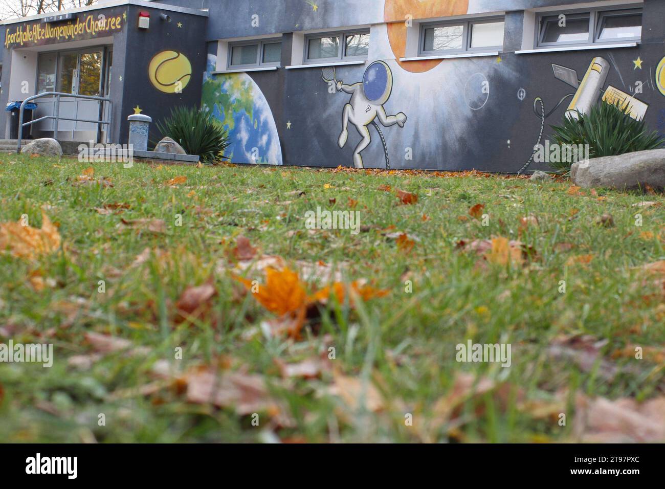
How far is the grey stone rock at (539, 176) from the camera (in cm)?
926.6
